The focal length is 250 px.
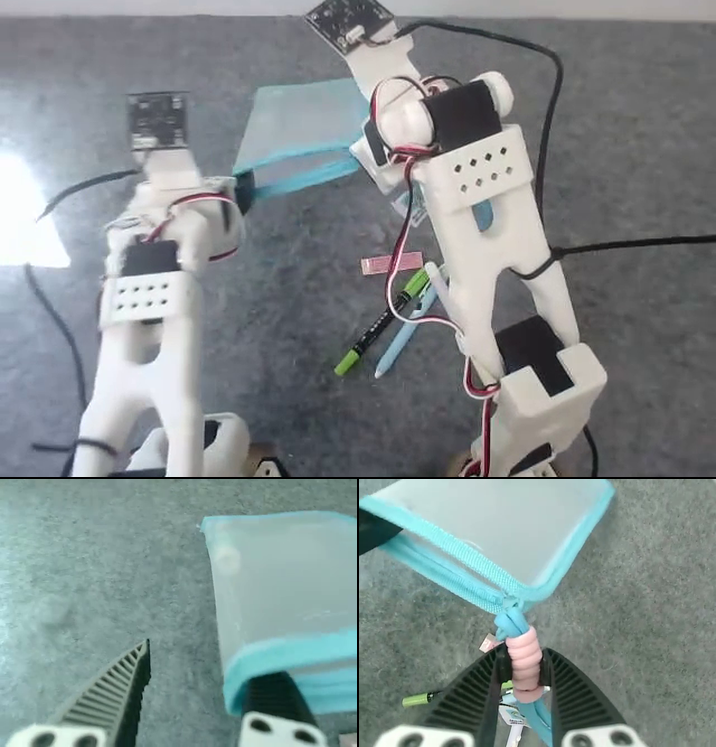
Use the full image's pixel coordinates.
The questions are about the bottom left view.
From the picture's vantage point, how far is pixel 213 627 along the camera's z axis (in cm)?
23.3

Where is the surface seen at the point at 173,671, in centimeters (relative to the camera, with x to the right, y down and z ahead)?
(-0.1, 5.1, 21.5)

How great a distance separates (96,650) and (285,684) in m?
0.174

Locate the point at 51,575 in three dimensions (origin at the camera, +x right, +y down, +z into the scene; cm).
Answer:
(-12.5, -3.6, 25.9)

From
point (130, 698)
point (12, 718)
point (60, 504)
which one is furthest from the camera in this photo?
point (60, 504)

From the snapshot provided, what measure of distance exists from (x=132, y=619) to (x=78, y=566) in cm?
8.4

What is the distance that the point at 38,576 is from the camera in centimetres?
26.0

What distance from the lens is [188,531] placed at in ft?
0.888

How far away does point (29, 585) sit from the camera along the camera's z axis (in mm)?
257

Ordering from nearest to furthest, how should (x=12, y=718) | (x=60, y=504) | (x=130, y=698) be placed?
(x=130, y=698)
(x=12, y=718)
(x=60, y=504)

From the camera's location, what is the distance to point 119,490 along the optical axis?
0.291 m

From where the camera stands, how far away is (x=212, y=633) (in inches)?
9.10

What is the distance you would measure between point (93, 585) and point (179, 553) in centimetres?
9.3

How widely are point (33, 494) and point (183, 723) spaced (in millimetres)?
301

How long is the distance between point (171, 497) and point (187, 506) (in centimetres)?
2.3

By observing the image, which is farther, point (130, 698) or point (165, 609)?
point (165, 609)

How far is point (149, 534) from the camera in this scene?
0.271m

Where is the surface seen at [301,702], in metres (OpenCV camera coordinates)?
(0.041, 0.029, 0.082)

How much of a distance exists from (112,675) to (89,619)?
0.148 metres

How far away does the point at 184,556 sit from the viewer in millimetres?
259

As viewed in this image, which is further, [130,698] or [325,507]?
[325,507]

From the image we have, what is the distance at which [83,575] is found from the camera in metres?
0.257
